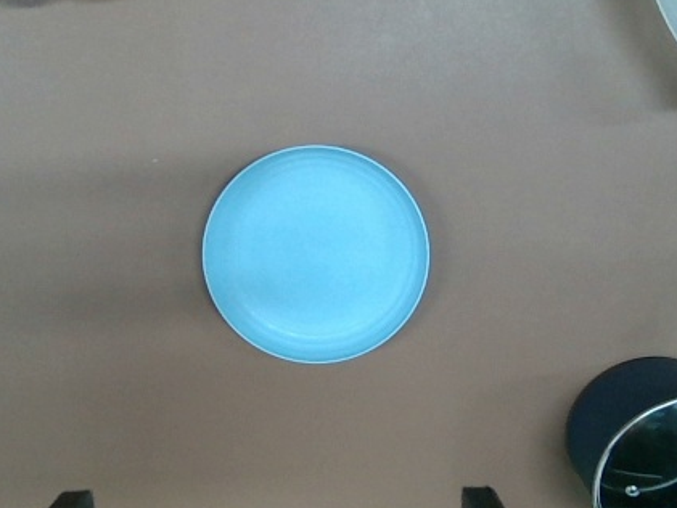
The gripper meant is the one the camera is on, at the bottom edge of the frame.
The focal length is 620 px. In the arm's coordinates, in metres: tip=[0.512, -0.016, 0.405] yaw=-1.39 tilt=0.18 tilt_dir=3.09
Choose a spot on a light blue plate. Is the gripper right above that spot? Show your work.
Light blue plate: pixel (315, 240)
Where the gripper would land: (324, 205)
Offset right in the picture ≈ -0.008 m
Offset up in the picture ≈ -0.032 m
Picture right, in the arm's axes = (cos(yaw), sin(yaw)) = (cos(-1.39), sin(-1.39)) = (0.180, -0.984)
Picture up, in the arm's axes = (-sin(yaw), cos(yaw)) = (0.984, 0.180)
Move = offset right × picture right + offset up × picture up = -0.008 × (0.180, -0.984) + (-0.032) × (0.984, 0.180) = (-0.033, 0.002) m
Goal = tip + move = (0.512, -0.016) + (-0.033, 0.002) = (0.479, -0.014) m
Length of the move = √((-0.033)² + 0.002²) = 0.033 m
Lined up (within 0.02 m)? 0.033 ≥ 0.02, so no
